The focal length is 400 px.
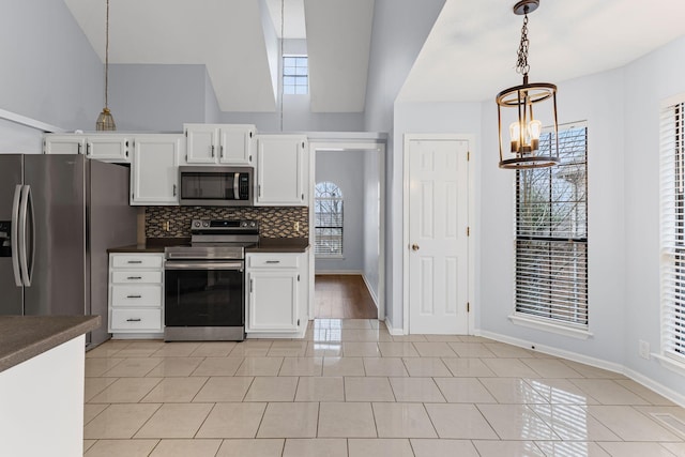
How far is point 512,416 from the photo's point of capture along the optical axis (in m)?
2.43

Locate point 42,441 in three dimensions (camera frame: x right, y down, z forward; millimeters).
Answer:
(-768, 545, 1027)

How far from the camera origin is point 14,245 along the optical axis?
3258 millimetres

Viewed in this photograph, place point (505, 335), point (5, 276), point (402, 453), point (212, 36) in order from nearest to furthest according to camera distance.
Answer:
point (402, 453)
point (5, 276)
point (505, 335)
point (212, 36)

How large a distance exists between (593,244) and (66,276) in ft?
14.8

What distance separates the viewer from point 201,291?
386cm

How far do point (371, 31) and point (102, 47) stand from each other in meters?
4.06

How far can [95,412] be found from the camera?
246 cm

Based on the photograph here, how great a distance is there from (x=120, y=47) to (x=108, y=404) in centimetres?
533

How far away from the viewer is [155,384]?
2.90 m

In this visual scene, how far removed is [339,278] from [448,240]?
15.0ft

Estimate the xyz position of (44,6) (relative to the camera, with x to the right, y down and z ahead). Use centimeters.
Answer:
(-354, -263, 478)

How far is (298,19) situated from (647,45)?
659cm

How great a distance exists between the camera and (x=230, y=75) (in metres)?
6.76

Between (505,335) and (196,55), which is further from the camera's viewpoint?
(196,55)

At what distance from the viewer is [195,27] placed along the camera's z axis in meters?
5.77

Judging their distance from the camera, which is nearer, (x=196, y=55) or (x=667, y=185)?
(x=667, y=185)

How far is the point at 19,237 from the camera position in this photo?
3.25m

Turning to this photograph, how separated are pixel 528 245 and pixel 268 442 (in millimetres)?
2858

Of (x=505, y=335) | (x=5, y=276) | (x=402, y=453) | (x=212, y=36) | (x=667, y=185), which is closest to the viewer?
(x=402, y=453)

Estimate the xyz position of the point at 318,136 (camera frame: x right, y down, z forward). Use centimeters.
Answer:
(-28, -107, 466)

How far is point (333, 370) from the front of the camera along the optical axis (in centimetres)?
316

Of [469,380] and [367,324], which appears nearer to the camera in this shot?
[469,380]
